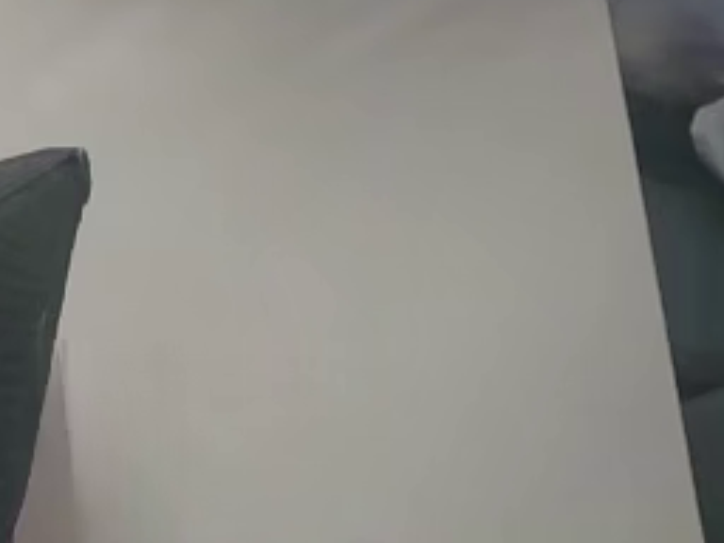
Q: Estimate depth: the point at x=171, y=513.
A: about 0.300m
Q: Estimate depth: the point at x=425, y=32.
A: about 0.428m
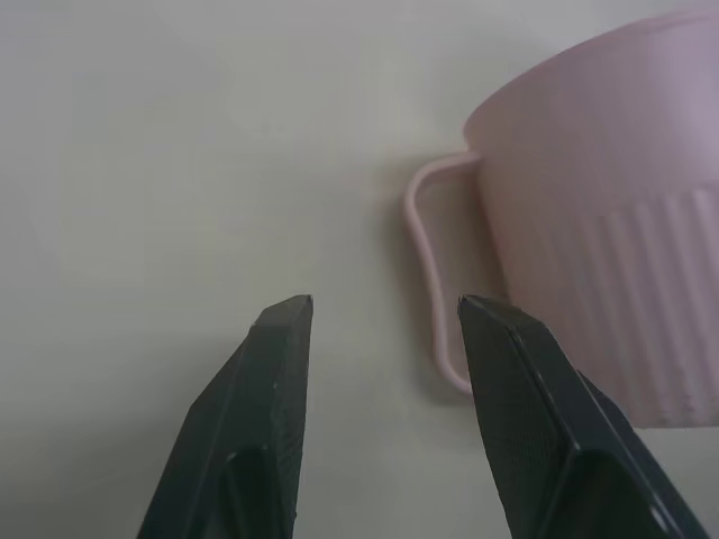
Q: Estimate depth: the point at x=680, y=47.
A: about 0.106m
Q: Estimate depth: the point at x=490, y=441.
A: about 0.081m
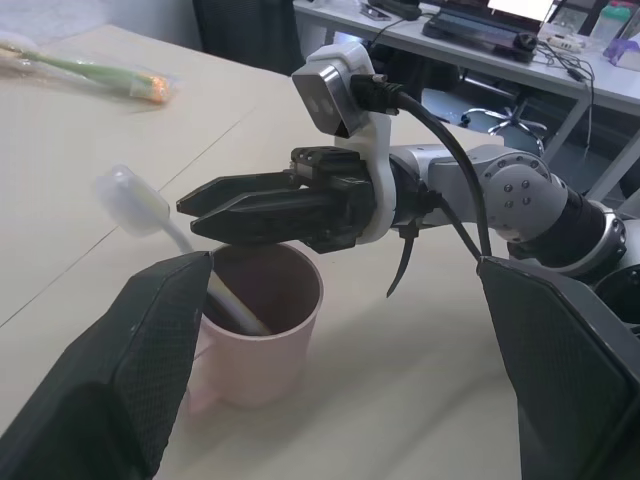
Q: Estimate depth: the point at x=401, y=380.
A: about 0.311m
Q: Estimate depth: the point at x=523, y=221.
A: about 0.274m
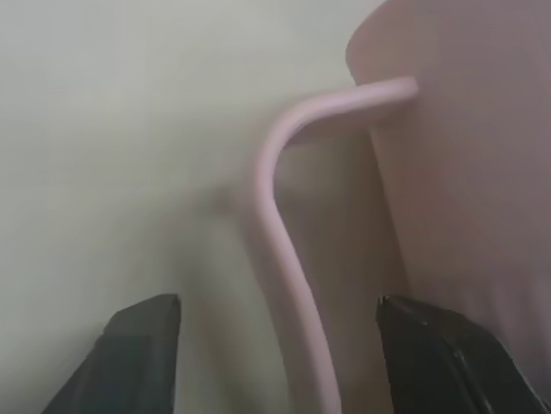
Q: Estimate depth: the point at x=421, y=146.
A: about 0.092m
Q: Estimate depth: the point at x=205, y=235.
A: about 0.107m
